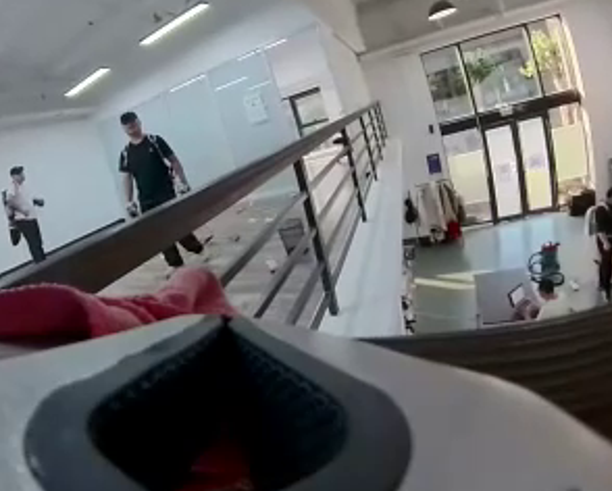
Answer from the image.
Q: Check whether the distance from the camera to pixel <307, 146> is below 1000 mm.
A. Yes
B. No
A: B. No
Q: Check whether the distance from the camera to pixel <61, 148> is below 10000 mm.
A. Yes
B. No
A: A. Yes
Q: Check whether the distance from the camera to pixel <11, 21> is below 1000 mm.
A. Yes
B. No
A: B. No
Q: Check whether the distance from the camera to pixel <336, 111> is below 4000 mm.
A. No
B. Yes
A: A. No
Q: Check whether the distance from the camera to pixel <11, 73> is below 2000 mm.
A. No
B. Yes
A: A. No
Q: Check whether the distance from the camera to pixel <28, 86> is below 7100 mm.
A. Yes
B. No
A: A. Yes
